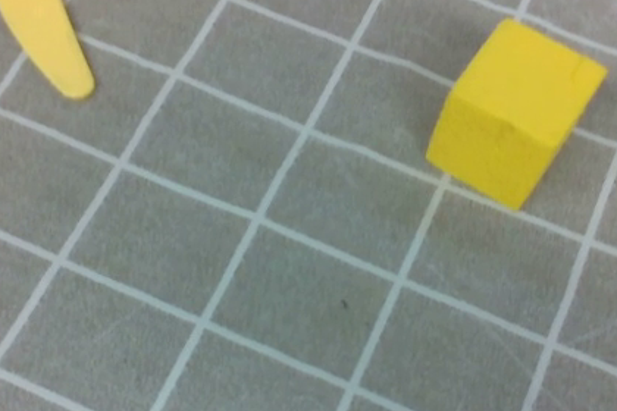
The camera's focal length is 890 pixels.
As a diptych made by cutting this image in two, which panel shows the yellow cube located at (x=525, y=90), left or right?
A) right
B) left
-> A)
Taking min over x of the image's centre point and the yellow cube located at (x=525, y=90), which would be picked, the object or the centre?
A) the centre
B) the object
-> A)
